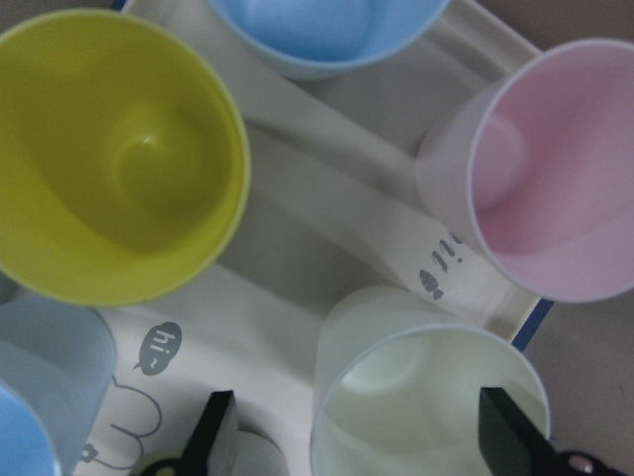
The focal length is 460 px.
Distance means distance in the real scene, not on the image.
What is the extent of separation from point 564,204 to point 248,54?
0.136 meters

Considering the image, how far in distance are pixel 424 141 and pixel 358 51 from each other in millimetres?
46

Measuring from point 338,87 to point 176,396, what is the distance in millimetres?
153

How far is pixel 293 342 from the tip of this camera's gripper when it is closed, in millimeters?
55

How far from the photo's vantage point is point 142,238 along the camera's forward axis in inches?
6.63

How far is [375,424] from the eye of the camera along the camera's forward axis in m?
0.198

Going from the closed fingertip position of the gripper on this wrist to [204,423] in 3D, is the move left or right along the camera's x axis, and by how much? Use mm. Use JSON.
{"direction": "left", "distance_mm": 44}

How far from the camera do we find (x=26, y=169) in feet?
0.444

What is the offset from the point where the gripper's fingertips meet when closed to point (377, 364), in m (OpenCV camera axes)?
(0.014, 0.001, 0.052)

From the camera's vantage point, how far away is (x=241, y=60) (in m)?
0.182

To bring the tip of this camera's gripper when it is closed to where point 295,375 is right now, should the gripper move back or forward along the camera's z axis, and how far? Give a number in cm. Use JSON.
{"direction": "forward", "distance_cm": 5.1}

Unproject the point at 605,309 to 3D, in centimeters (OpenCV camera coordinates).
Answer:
(14.5, 3.7, 23.2)

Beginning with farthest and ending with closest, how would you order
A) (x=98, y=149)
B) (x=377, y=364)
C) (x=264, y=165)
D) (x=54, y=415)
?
(x=377, y=364)
(x=264, y=165)
(x=98, y=149)
(x=54, y=415)

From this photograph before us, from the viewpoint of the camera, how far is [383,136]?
0.196m

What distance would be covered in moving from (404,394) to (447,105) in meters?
0.130

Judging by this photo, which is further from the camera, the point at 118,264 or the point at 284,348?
the point at 284,348

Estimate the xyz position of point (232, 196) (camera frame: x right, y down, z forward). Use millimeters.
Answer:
(-26, -12, 136)

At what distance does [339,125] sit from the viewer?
193 millimetres

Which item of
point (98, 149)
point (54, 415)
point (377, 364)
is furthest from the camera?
point (377, 364)

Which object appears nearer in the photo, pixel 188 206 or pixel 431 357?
pixel 188 206

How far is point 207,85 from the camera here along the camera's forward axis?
121mm

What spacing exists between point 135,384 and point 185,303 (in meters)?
0.043

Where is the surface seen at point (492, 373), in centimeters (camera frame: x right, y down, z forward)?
(6.6, 5.3, 17.7)

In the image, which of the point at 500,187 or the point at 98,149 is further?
the point at 500,187

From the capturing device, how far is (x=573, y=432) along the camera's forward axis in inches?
9.58

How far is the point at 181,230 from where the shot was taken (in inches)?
6.98

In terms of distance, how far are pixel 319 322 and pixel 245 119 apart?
94mm
